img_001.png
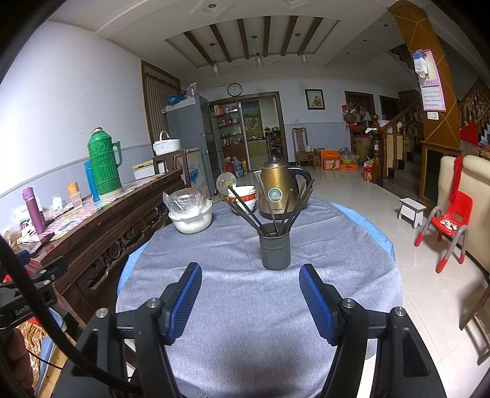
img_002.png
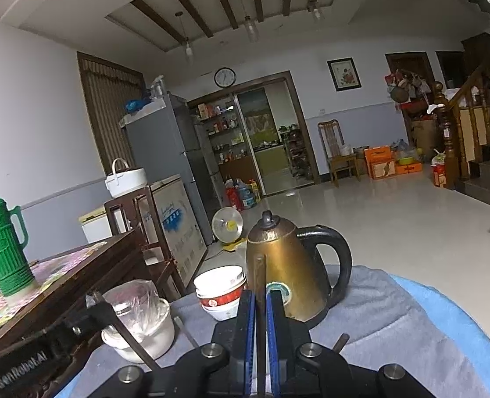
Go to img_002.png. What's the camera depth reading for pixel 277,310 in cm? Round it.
10 centimetres

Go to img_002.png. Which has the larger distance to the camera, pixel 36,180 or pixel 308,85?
Pixel 308,85

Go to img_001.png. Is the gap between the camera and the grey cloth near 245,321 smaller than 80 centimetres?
Yep

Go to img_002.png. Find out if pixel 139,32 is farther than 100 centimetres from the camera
Yep

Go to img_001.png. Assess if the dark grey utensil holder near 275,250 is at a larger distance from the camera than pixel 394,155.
Nope

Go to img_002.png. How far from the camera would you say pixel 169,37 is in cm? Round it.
313 centimetres

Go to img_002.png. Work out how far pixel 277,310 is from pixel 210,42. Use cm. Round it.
445 centimetres

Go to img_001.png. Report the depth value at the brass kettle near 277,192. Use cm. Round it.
67 centimetres

